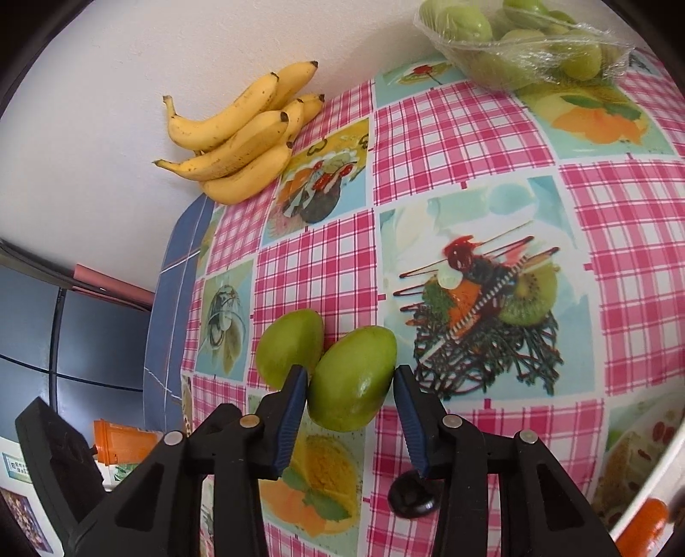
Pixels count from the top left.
What depth would a depth sensor at the camera report for the green fruit near (353, 375)? Measure in cm. Tell me briefly. Roughly 10.6 cm from the viewpoint.
How wide does the hand have to open to take the green fruit near (353, 375)? Measure in cm. Tell me briefly. My estimate is 3.3 cm.
Estimate the physical length of the green fruit near (353, 375) from the picture. Measure in cm. Tell me briefly. My estimate is 5.3 cm.
